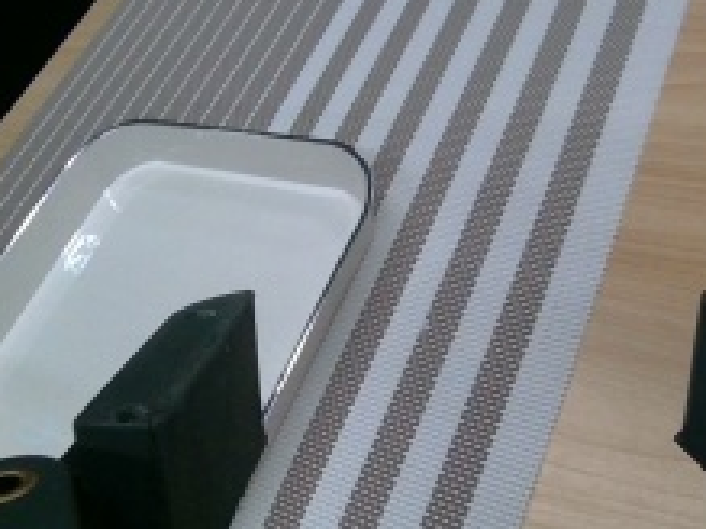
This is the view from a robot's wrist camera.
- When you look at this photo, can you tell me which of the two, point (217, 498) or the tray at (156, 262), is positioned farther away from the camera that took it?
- the tray at (156, 262)
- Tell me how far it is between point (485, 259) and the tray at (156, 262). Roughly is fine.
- 131 mm
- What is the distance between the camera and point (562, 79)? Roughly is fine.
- 248 mm
